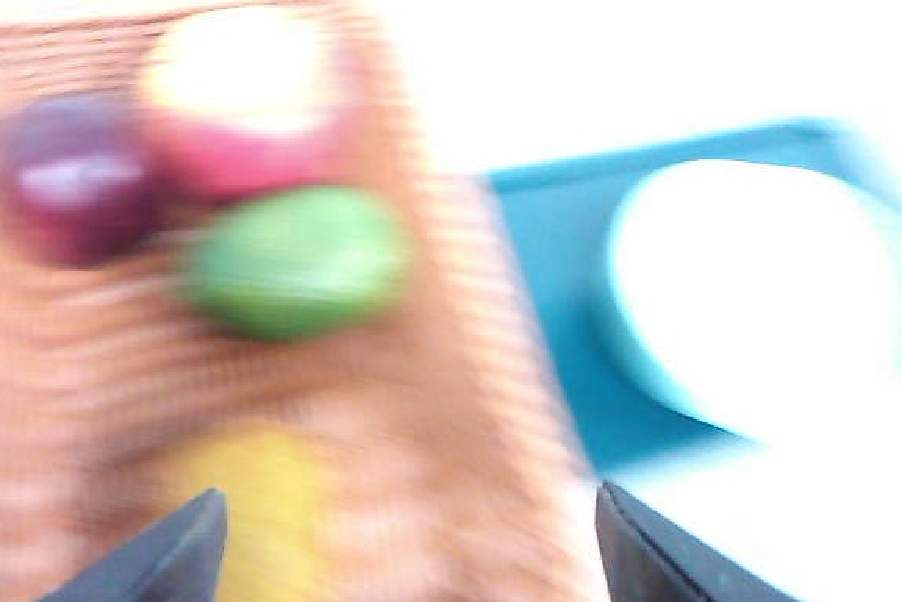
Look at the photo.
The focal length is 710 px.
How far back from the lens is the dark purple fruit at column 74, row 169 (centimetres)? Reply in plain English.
Looking through the camera, the dark purple fruit at column 74, row 169 is about 24.4 cm away.
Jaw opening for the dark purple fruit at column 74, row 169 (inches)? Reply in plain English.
A grasp on the dark purple fruit at column 74, row 169 requires a jaw opening of about 2.0 in.
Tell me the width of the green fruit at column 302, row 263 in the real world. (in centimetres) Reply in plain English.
Edge to edge, the green fruit at column 302, row 263 spans 5.4 cm.
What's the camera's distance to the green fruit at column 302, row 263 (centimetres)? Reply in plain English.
Looking through the camera, the green fruit at column 302, row 263 is about 25.2 cm away.
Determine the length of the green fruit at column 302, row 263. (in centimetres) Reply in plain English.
The true length of the green fruit at column 302, row 263, not its pixel size, is 8.8 cm.
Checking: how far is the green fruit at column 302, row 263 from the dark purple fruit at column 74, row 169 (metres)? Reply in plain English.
The actual distance between the green fruit at column 302, row 263 and the dark purple fruit at column 74, row 169 is close to 0.083 m.
